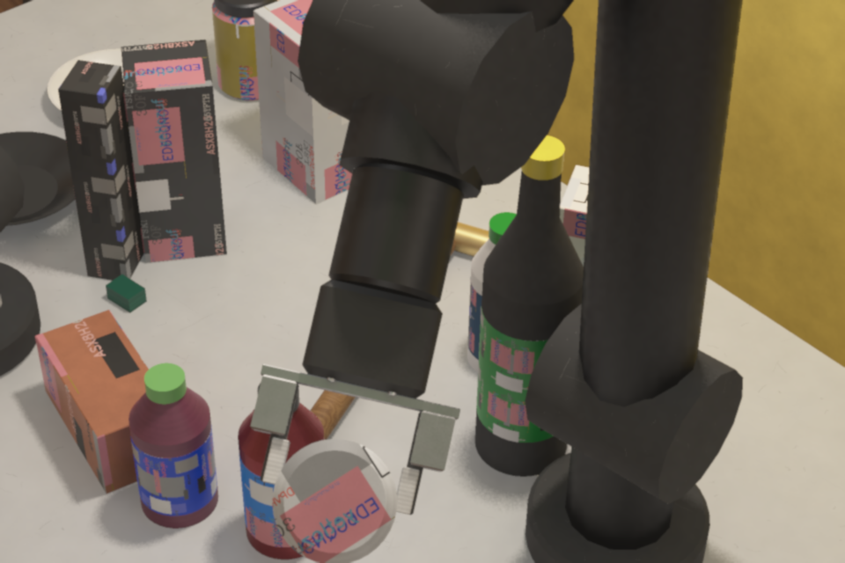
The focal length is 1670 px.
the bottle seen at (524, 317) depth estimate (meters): 1.23
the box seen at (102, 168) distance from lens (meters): 1.43
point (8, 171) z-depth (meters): 1.37
